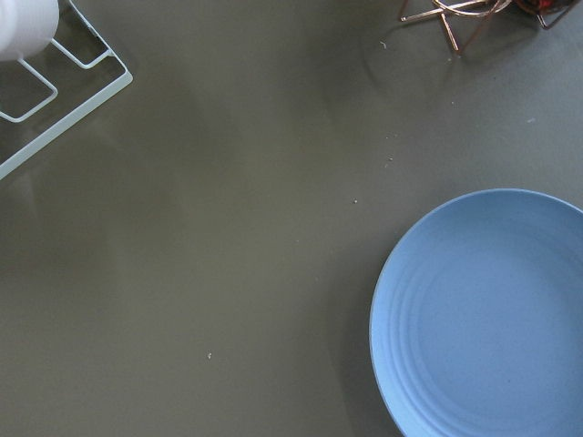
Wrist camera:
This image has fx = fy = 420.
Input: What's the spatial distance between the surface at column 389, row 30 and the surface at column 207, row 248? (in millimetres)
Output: approx 256 mm
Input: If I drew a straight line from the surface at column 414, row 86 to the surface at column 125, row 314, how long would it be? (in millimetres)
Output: Approximately 315 mm.
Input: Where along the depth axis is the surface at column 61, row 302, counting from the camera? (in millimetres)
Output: The depth is 341 mm.
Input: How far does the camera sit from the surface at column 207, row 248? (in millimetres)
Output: About 351 mm from the camera.
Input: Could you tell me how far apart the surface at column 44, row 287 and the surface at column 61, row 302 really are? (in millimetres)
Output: They're about 19 mm apart.
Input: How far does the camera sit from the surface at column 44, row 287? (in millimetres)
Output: Depth: 342 mm.
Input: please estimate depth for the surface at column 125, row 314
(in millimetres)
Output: The depth is 341 mm.
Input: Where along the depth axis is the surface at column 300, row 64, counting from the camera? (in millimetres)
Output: About 379 mm.
